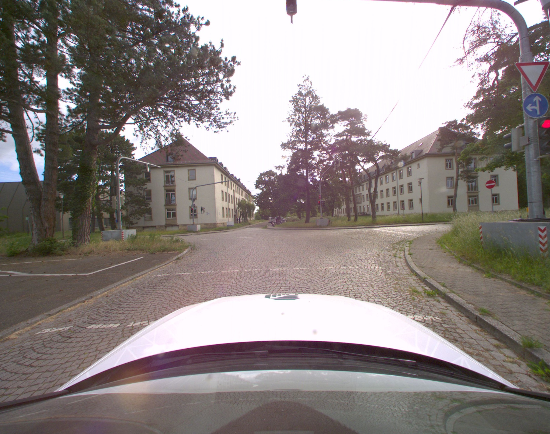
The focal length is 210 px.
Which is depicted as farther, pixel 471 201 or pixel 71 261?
pixel 471 201

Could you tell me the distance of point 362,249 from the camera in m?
9.06

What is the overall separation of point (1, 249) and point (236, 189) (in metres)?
49.1

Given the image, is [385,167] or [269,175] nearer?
[385,167]

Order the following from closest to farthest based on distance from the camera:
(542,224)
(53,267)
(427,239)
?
1. (542,224)
2. (53,267)
3. (427,239)

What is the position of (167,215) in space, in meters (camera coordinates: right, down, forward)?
(-20.72, -0.10, 38.17)

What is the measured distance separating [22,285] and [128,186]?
30.7 metres

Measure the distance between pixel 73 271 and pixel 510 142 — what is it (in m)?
13.5

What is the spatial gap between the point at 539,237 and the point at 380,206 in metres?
57.4

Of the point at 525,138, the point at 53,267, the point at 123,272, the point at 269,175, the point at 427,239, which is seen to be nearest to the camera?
the point at 525,138

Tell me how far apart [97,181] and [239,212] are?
49935mm

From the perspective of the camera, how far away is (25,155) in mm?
9952

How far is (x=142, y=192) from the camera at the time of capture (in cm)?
3795

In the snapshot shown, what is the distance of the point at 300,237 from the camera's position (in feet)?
50.4

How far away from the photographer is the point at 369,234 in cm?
1541

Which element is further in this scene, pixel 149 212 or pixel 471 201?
pixel 471 201

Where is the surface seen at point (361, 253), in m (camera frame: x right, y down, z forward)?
(3.23, 1.47, 8.03)

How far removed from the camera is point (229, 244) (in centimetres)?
1249

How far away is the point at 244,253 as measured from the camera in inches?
358

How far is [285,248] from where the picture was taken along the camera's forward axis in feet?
33.6

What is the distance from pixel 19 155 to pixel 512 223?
62.1ft

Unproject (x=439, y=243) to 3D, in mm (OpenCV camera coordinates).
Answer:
(6978, 1182, 8919)

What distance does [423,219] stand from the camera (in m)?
25.5
